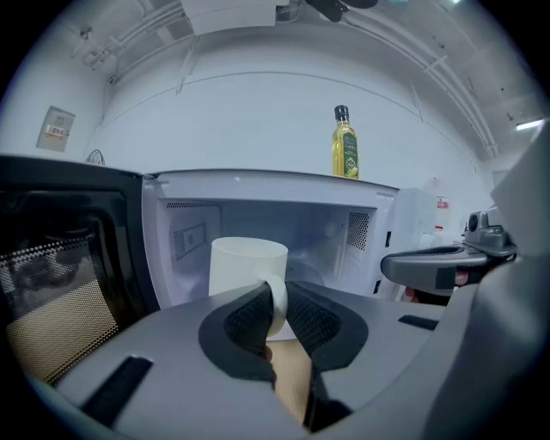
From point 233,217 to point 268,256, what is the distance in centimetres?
29.8

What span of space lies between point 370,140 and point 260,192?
0.952 meters

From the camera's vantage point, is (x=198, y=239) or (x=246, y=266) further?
(x=198, y=239)

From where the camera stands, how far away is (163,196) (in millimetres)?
120

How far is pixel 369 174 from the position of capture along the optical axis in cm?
65.8

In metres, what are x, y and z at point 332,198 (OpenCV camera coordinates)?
(0.062, -0.024, 0.136)

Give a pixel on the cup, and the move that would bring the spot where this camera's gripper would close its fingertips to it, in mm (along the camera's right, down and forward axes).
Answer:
(247, 266), offset (-33, -13, -5)

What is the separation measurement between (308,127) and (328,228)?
0.666 metres

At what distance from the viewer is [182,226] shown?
0.213 metres

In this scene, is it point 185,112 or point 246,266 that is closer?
point 246,266

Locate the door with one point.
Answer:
(60, 258)

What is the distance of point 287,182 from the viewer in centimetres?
12.9

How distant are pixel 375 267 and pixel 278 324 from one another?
15.6cm

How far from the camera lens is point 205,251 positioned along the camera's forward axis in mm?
313

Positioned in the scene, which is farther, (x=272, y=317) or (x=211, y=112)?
(x=211, y=112)

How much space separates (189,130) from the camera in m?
0.587

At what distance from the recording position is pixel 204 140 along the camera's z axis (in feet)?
1.975

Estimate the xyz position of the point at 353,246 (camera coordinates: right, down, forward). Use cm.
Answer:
(12.7, 4.4, 19.1)

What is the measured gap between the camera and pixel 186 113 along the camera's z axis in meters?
0.577
